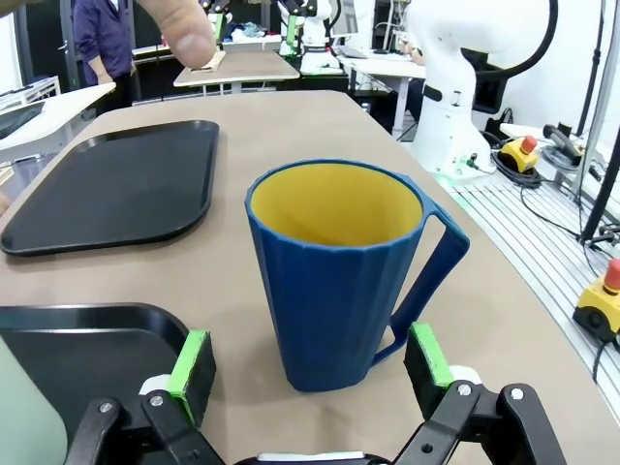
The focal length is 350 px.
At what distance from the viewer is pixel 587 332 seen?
0.39 meters

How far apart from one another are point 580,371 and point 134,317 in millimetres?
336

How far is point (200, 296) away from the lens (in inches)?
10.26

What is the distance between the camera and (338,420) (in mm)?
183

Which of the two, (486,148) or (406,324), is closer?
(406,324)

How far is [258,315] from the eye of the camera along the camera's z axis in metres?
0.25

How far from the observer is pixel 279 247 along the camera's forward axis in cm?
12.7

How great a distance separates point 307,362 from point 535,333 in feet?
0.61

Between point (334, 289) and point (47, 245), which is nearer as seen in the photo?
point (334, 289)

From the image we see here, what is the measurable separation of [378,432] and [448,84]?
0.67 metres

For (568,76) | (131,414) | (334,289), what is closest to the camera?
(131,414)

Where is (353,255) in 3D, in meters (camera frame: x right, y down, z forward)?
(0.015, 0.006, 0.121)

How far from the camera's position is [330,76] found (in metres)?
1.67

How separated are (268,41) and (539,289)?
141.02 inches

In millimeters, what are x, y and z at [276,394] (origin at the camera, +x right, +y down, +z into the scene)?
(-19, 94, 197)

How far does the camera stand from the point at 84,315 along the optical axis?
0.22m

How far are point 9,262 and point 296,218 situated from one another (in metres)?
0.33

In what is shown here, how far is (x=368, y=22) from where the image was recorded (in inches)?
113.53

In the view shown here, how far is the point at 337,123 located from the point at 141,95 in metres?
4.45

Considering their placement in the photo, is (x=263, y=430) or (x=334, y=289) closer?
(x=334, y=289)

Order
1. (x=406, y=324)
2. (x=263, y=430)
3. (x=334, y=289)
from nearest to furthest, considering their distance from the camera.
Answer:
(x=334, y=289) → (x=263, y=430) → (x=406, y=324)

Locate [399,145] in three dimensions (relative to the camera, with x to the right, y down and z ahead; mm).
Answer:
(142, -145, 523)

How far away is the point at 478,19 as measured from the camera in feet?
1.66
